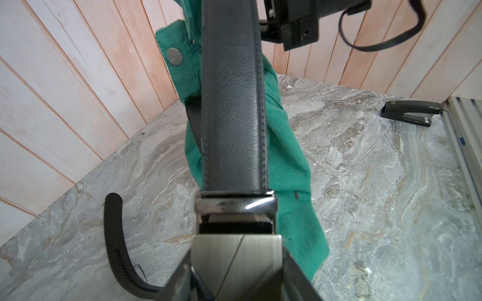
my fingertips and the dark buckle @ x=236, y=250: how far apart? 3.4 centimetres
